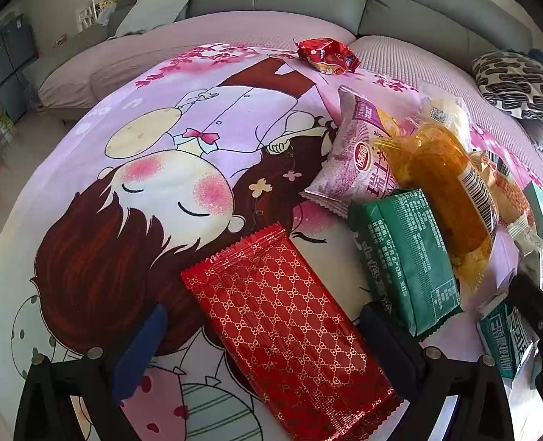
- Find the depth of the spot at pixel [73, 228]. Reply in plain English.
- Seen from the camera, the spot at pixel [73, 228] lies at a depth of 11.6 centimetres.
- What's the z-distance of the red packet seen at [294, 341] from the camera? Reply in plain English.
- The red packet seen at [294, 341] appears at a camera distance of 9.1 centimetres.
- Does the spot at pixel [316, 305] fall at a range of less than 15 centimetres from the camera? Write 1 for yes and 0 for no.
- 1
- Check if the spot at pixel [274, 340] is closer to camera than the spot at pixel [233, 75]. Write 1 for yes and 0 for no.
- 1
